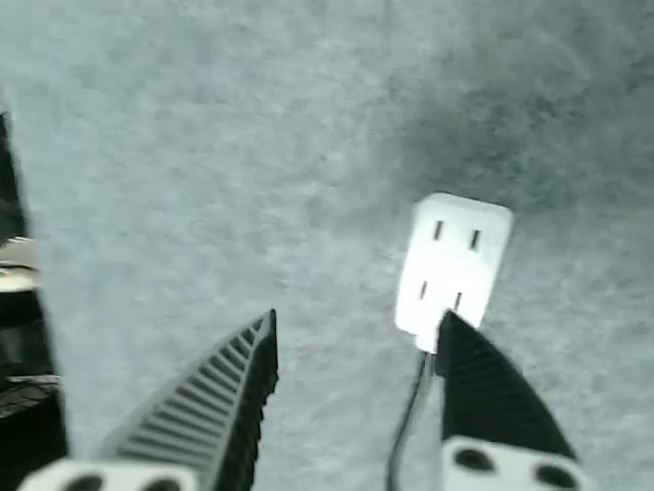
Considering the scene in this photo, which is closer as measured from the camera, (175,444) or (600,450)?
(175,444)

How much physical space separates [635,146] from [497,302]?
6.5 cm

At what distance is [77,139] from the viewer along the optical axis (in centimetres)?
21.4

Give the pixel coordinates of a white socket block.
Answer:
(455, 257)

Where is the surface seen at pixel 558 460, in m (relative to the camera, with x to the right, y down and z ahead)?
(0.038, 0.033, 0.072)

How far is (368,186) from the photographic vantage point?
0.174 meters

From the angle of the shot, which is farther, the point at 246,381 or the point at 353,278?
the point at 353,278

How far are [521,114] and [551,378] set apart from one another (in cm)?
9.5

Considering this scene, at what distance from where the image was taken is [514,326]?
0.171 m

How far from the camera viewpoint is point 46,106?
21.5cm

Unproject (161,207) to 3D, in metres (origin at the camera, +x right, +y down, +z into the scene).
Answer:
(-0.070, -0.017, 0.209)

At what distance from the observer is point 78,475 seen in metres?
0.071

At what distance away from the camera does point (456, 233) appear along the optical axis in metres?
0.162

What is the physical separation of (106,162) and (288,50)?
101 mm

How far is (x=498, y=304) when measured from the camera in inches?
6.61

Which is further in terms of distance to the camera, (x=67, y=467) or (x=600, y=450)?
(x=600, y=450)

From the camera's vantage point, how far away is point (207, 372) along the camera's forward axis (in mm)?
101

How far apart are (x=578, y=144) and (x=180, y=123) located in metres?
0.149
